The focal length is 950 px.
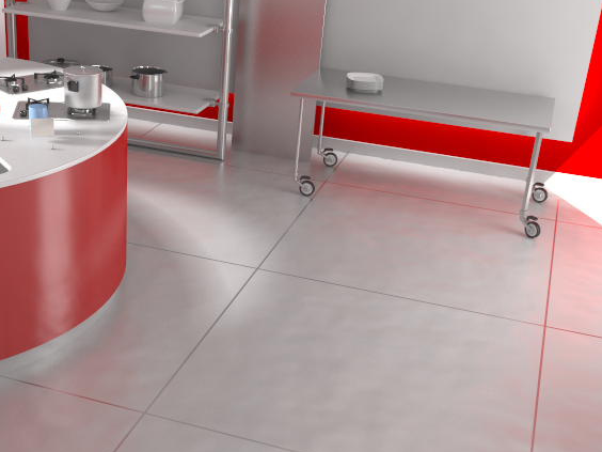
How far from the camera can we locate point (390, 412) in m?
3.96

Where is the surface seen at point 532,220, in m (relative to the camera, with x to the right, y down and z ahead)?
(1.45, -0.03, 6.12)

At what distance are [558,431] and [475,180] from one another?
303 centimetres

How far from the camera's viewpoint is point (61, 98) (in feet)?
15.4

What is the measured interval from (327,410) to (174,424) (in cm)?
64

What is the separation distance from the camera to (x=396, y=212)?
19.9 feet

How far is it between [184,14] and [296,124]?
1.12 metres

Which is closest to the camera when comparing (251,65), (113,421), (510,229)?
(113,421)

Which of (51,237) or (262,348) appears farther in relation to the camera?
(262,348)

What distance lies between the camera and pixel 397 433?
383 cm

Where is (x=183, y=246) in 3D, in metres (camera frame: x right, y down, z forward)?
(-0.67, 0.11, 5.31)

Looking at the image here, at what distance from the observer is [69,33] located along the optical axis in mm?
7035

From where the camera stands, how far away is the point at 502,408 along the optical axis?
4075mm

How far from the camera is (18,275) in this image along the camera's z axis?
149 inches

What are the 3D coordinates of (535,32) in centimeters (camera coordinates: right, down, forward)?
(146, -121, 618)

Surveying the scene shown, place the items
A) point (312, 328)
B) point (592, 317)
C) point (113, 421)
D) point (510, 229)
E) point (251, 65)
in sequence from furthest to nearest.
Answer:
1. point (251, 65)
2. point (510, 229)
3. point (592, 317)
4. point (312, 328)
5. point (113, 421)

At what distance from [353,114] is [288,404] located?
345 cm

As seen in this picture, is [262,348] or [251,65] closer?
[262,348]

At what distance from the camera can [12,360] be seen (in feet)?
13.0

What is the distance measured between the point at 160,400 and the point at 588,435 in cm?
176

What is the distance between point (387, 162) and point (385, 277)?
1.93 m

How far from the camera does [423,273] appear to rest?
5.26m

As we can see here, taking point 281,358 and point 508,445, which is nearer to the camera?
point 508,445
